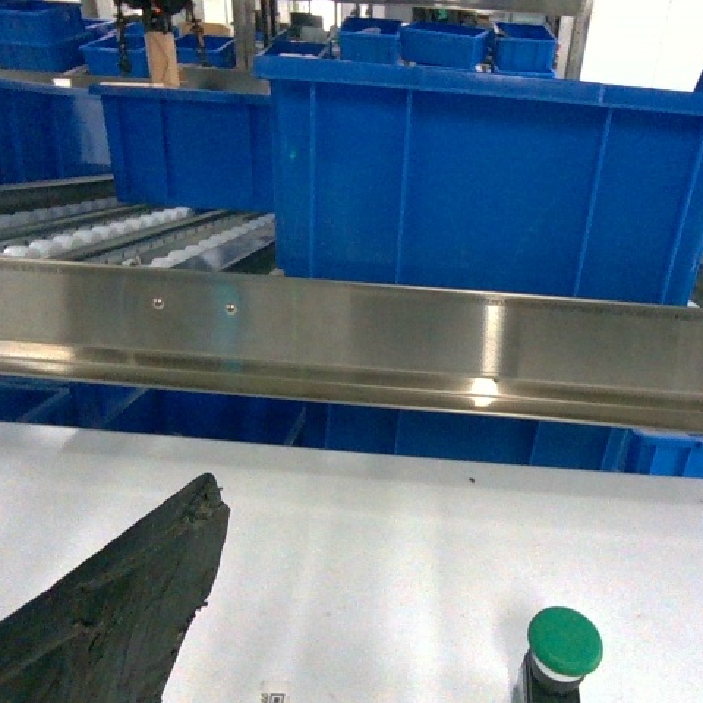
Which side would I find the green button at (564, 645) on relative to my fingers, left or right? Right
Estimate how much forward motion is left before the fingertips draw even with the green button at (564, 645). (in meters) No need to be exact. 0.11m
